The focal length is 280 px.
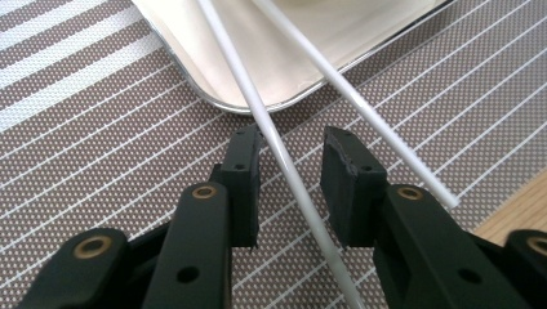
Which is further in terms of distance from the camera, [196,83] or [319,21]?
[319,21]

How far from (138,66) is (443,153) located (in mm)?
147

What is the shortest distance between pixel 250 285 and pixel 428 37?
0.473ft

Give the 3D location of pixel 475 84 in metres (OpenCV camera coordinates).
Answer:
(0.096, -0.034, 0.132)

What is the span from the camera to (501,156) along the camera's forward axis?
0.396 feet

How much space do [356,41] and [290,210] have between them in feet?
0.291

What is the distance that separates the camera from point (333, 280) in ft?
0.345

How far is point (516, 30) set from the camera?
0.143 m

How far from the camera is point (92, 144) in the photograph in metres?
0.123

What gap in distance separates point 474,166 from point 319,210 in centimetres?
7.0

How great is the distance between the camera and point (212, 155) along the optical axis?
0.398ft

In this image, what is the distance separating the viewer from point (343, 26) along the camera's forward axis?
140 millimetres

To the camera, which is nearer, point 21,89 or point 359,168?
point 359,168

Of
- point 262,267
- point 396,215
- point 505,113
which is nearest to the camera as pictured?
point 396,215

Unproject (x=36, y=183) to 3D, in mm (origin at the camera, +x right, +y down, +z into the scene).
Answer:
(-100, 12, 118)

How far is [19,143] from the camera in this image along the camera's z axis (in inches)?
4.86

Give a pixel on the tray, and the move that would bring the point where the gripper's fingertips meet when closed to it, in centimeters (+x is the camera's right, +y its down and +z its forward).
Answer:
[290, 58], offset (-0.2, -4.8, 2.3)

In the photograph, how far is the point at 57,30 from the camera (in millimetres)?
144
